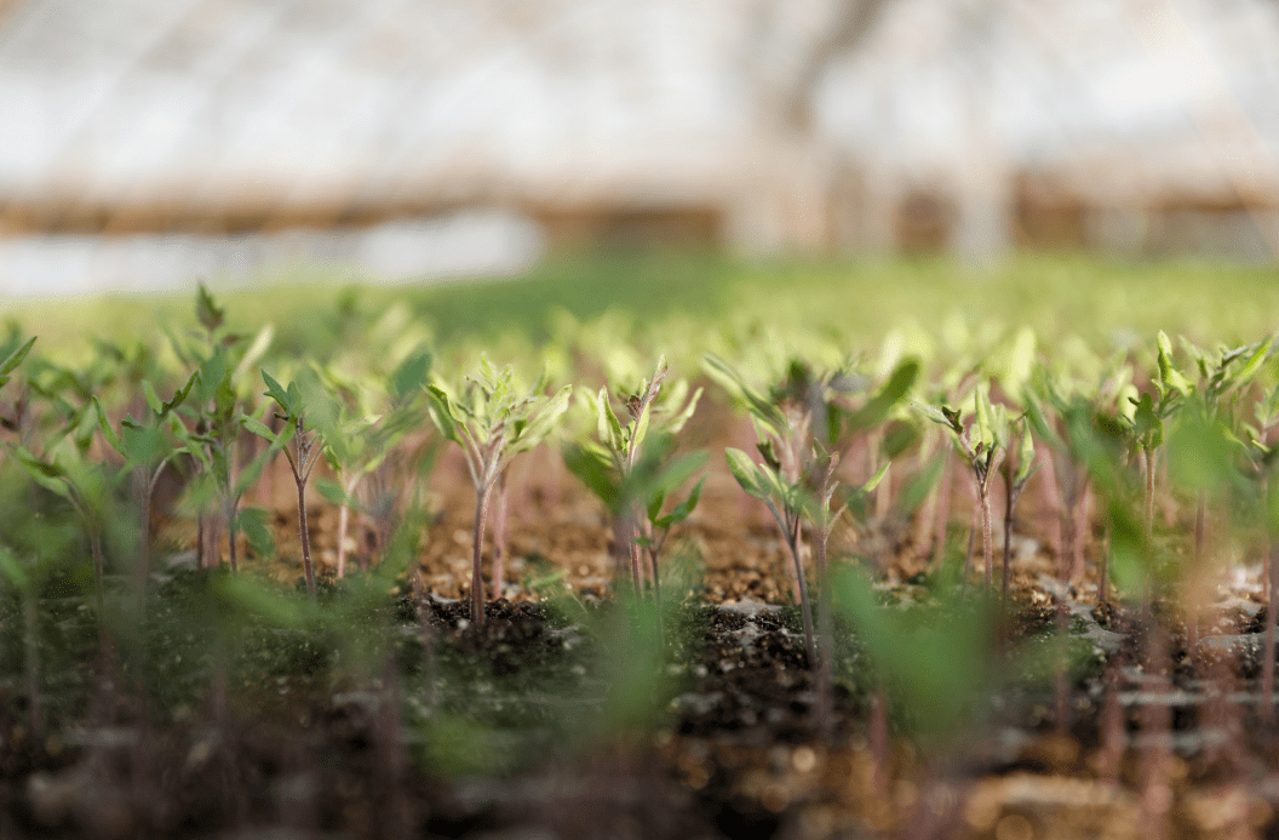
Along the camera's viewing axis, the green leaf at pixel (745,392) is 27.1 cm out.
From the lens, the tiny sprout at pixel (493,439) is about 28.5 cm away.
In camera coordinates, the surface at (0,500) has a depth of 28.2 cm.
